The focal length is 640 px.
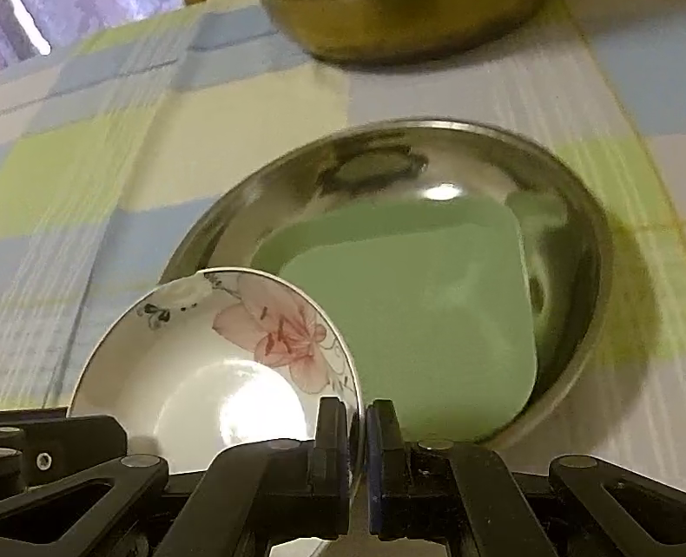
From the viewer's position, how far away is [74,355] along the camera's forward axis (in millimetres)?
357

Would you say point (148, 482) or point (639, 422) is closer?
point (148, 482)

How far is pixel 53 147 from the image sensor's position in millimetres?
541

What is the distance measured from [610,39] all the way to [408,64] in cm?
14.9

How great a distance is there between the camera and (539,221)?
0.949ft

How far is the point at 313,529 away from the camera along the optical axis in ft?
0.300

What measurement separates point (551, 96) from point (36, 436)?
0.352m

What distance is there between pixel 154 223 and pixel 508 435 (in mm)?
288

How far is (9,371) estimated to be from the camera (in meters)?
0.366

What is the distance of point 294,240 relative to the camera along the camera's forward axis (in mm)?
349

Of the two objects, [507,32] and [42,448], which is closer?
[42,448]

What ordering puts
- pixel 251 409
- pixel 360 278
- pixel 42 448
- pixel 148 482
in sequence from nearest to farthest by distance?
pixel 148 482 → pixel 42 448 → pixel 251 409 → pixel 360 278

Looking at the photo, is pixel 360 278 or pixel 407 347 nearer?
pixel 407 347

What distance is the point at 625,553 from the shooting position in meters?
0.063

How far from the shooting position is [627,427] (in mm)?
236

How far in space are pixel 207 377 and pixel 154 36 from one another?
0.560m

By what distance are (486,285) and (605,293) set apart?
0.071 m

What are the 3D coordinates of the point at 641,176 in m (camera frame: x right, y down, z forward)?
(0.160, -0.054, 0.321)

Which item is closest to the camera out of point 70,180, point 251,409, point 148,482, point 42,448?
point 148,482

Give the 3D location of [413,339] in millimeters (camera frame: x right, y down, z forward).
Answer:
(32, 28, 294)

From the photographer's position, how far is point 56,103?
1.993 feet

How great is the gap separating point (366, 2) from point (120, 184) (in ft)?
0.731

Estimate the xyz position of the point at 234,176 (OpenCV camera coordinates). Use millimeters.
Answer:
(-73, -68, 425)
